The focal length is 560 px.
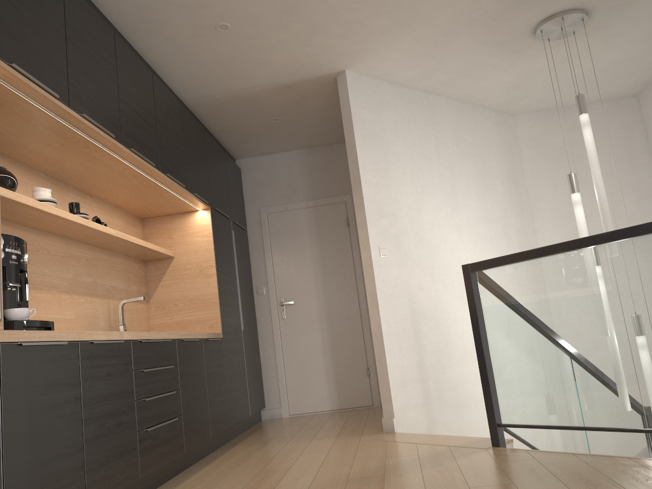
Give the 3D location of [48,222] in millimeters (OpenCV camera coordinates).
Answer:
(-1545, -122, 3147)

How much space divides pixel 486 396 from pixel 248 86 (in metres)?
2.87

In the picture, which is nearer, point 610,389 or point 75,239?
point 610,389

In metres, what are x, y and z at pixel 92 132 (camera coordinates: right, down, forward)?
(-1.20, -0.58, 2.91)

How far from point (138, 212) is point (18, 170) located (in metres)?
1.40

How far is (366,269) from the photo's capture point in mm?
4142

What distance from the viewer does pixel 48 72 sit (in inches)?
99.3

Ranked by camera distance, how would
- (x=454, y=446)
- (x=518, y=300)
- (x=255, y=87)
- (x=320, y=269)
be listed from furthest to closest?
(x=320, y=269) → (x=255, y=87) → (x=454, y=446) → (x=518, y=300)

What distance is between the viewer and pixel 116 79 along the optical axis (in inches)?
127

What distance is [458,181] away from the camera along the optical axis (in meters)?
4.94

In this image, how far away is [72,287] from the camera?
11.6ft

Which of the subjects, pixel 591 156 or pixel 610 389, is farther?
pixel 591 156

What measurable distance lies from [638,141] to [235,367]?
4441 millimetres

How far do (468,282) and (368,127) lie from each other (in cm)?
170

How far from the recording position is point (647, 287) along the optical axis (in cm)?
248

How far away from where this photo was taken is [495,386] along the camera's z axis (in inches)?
122

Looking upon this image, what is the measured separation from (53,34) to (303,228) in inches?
137

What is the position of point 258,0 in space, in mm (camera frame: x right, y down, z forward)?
(-399, -1446, 3354)

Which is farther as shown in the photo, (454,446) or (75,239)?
(75,239)

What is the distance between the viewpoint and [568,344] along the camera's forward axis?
108 inches

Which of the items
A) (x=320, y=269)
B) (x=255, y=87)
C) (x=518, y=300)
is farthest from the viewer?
(x=320, y=269)

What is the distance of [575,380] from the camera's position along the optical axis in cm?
273

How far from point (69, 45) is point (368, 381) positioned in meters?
3.97
